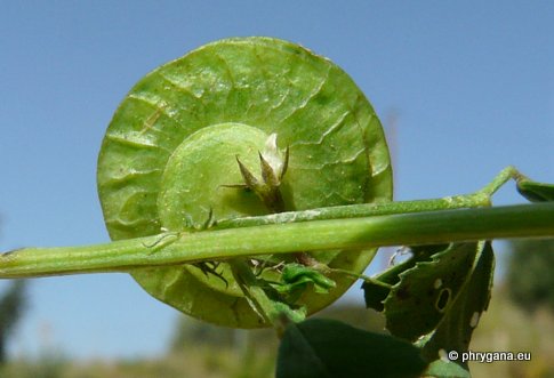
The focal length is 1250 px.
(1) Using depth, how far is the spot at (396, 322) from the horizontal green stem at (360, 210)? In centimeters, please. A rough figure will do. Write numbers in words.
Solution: One centimetre
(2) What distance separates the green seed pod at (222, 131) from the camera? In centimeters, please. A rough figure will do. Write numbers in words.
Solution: Seven centimetres
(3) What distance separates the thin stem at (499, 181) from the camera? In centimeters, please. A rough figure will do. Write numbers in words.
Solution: Six centimetres
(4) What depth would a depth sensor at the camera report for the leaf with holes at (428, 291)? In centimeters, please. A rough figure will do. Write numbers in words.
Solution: Seven centimetres
